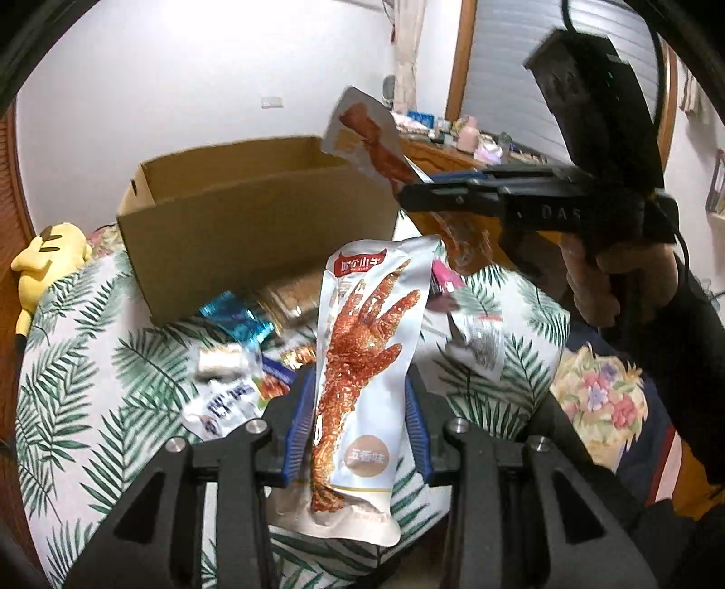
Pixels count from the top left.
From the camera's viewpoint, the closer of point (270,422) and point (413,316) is point (270,422).
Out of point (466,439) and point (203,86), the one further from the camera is point (203,86).
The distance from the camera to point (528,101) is 1.174 metres.
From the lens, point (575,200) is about 0.096 metres away.
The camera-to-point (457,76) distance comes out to 1.404 metres.
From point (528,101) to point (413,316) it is 1.937 metres.
